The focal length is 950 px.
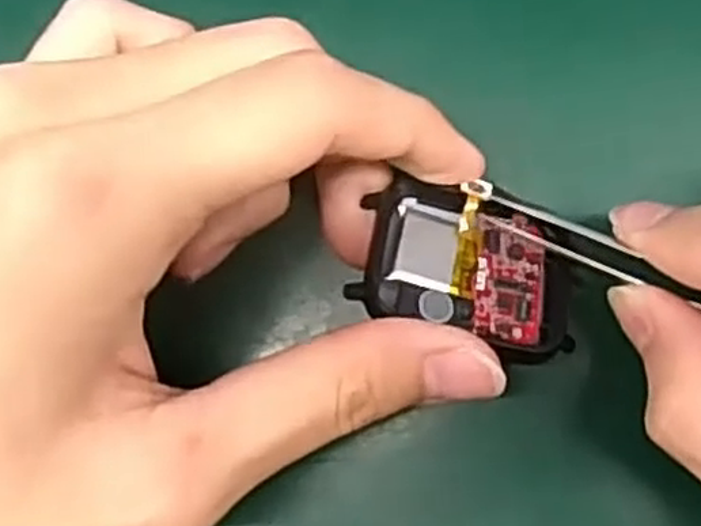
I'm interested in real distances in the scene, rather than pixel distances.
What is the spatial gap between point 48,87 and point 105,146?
0.02m

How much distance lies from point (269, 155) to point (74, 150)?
3.2 cm

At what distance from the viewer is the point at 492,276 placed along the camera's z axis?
0.20 m

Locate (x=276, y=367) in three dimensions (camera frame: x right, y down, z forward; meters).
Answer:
(-0.013, 0.019, 0.179)

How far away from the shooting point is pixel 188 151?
0.16 meters

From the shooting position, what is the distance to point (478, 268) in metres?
0.20

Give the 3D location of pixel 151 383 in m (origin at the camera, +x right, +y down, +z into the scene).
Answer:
(-0.035, 0.022, 0.177)

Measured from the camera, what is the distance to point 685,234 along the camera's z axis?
0.569 ft

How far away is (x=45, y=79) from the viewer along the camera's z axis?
0.17 m

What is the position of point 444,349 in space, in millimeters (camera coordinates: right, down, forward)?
(19, 17, 182)

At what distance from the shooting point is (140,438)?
0.17m

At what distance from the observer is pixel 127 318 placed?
0.534 ft

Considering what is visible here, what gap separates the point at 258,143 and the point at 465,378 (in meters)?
0.06

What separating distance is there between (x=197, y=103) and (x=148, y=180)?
0.051 feet

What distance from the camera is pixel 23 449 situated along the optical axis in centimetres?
16.2

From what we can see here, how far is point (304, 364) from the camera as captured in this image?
0.18 meters

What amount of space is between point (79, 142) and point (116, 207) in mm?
11
